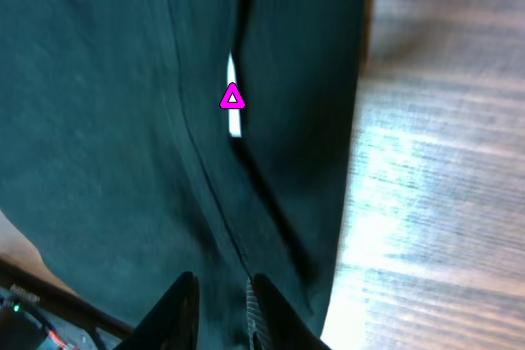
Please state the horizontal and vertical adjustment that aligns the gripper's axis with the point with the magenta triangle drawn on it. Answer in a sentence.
The offset is 0.4 cm to the right and 4.7 cm up.
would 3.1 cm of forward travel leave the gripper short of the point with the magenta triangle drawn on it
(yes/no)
yes
